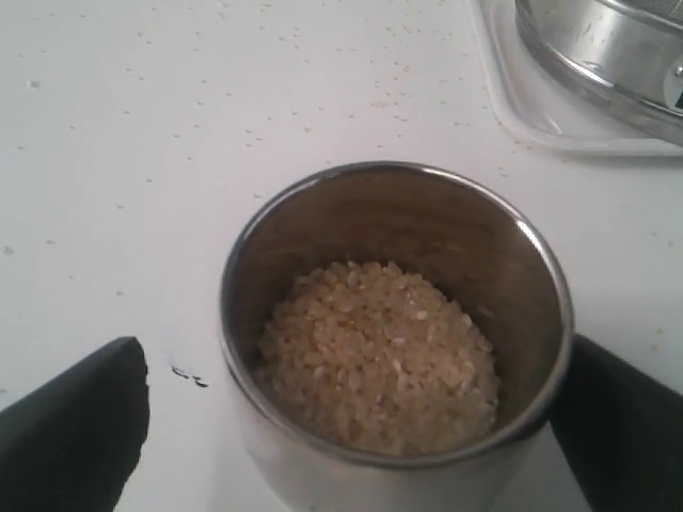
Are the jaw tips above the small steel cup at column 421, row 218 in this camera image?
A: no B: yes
A

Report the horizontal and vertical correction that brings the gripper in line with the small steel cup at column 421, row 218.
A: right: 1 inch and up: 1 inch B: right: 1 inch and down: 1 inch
A

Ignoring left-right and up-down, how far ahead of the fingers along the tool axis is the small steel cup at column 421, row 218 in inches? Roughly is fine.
1 inch

